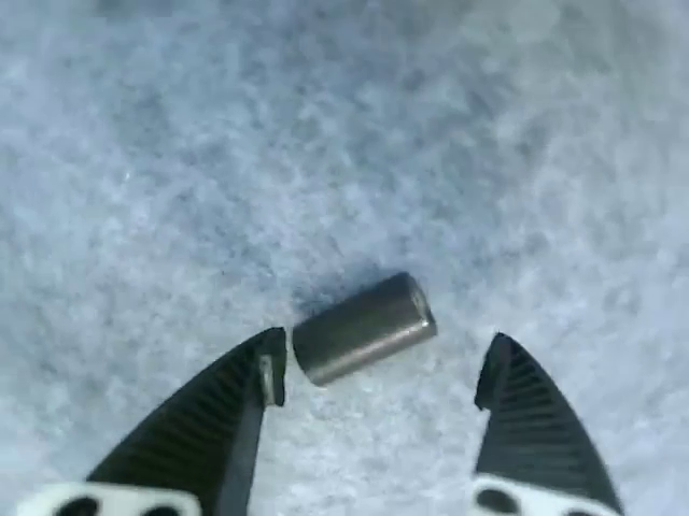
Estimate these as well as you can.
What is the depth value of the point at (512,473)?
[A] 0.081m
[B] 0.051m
A
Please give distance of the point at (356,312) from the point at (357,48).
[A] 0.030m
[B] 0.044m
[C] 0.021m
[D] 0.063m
D
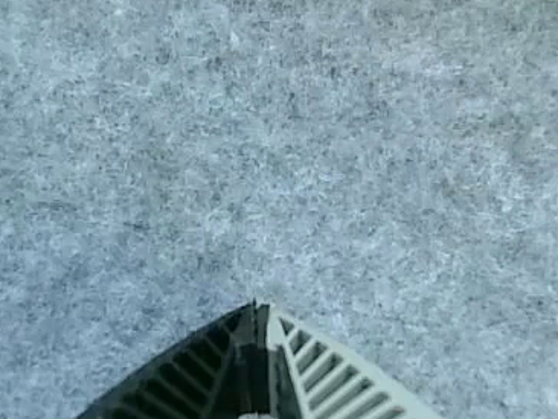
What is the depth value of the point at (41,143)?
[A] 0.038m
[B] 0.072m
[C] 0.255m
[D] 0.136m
D
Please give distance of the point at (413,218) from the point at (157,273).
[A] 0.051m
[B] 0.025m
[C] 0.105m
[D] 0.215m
A
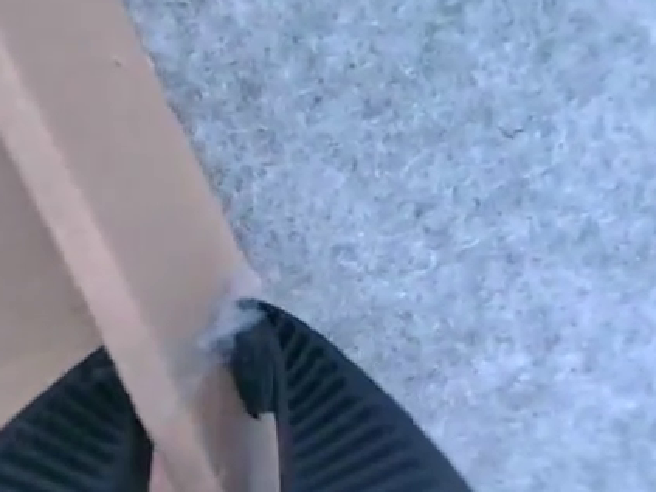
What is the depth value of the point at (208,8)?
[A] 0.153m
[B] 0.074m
A
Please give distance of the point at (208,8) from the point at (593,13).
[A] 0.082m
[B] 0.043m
A
